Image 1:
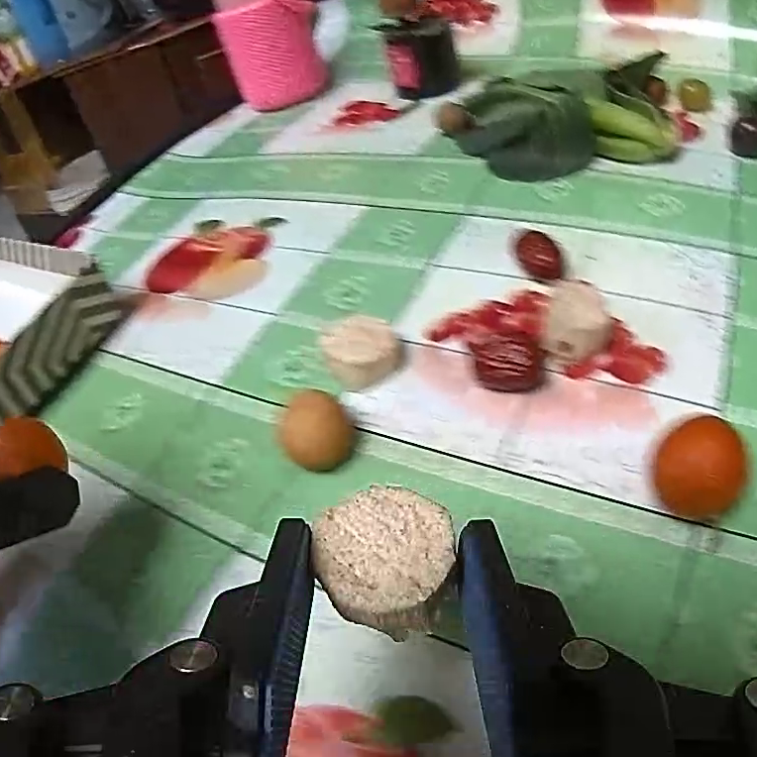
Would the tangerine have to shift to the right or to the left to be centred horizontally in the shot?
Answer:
left
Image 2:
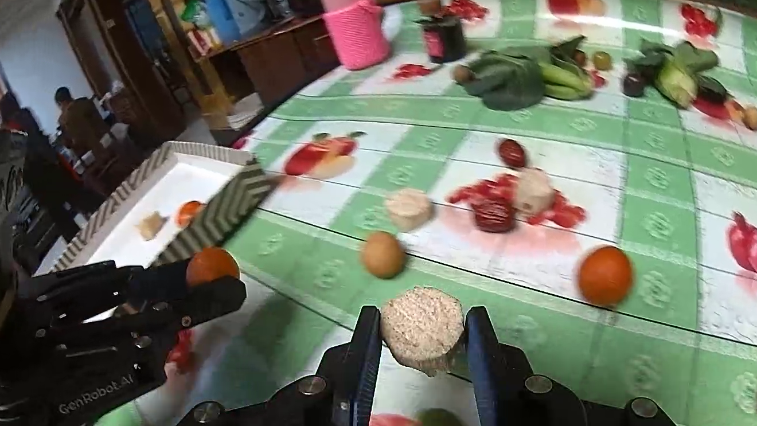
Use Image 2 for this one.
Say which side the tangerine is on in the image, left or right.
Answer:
right
